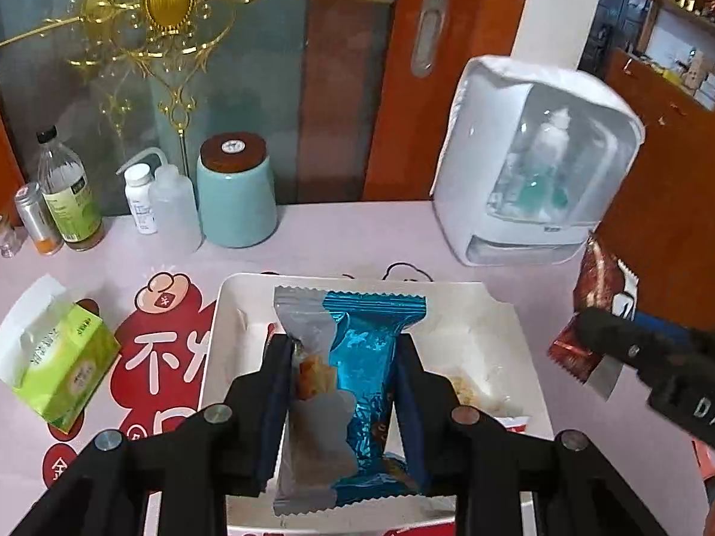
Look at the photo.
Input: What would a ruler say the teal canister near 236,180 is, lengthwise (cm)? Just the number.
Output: 16.0
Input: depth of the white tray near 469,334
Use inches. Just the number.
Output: 17.5
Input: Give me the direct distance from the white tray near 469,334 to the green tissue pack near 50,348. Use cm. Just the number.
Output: 49.5
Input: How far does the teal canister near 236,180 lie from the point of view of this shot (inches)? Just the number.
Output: 17.2
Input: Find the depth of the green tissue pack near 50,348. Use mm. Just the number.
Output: 290
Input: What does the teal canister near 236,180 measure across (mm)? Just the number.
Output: 101
